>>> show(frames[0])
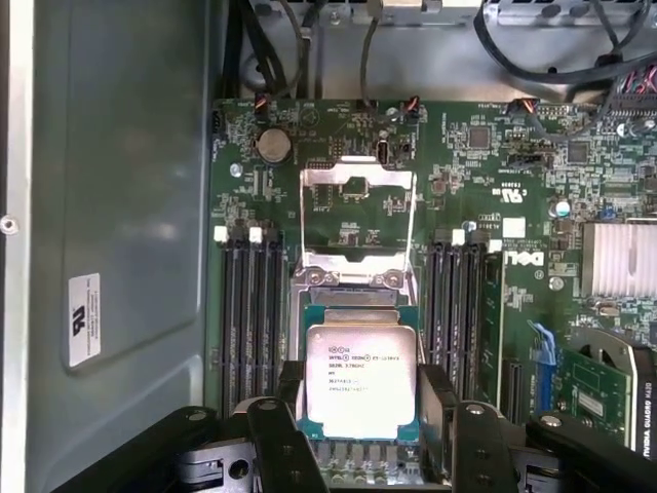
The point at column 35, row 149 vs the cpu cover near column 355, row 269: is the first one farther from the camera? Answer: no
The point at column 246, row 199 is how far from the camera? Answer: around 24.8 centimetres
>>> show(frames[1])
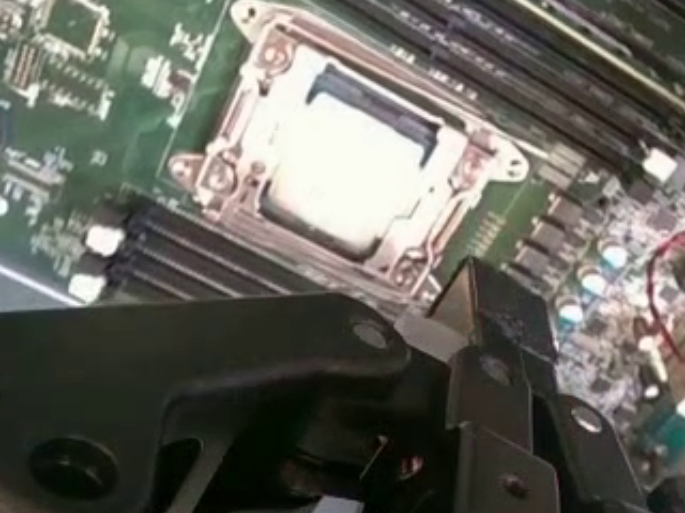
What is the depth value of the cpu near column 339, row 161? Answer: around 27.7 centimetres
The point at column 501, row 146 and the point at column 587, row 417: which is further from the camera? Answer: the point at column 501, row 146
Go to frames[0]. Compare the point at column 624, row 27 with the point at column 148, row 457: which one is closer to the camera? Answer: the point at column 148, row 457
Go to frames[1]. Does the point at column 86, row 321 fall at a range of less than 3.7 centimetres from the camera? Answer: no
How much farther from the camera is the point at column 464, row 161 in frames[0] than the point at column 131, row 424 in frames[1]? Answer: 16.3 centimetres
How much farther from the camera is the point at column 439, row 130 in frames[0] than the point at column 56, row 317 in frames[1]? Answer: 15.4 centimetres
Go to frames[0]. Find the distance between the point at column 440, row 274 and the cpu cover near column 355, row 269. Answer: around 5.0 centimetres
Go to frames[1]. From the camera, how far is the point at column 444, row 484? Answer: around 8.9 centimetres
